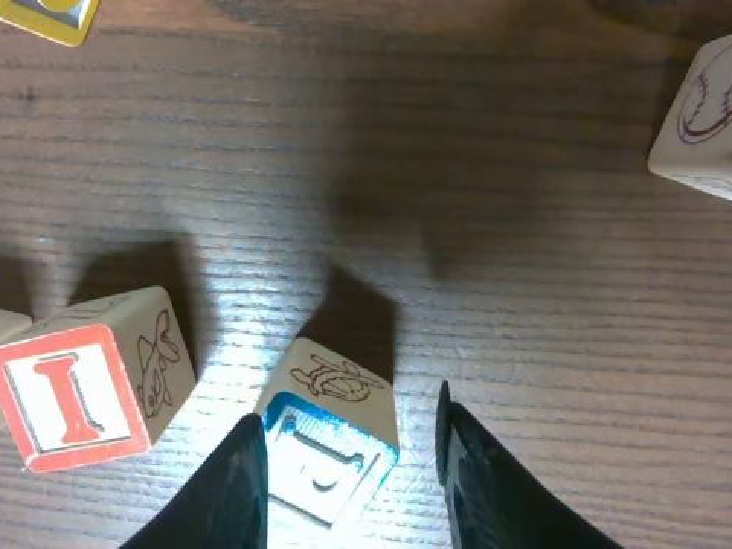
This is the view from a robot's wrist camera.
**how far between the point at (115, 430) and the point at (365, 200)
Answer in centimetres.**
Straight line: 7.7 centimeters.

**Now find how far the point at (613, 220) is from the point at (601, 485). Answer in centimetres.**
Straight line: 7.3 centimeters.

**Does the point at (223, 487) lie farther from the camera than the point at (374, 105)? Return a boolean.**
False

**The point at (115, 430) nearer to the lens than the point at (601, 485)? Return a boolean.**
True

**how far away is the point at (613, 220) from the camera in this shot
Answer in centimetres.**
Estimated at 12.2 centimeters.

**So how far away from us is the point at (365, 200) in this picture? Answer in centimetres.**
Close to 12.1 centimeters.

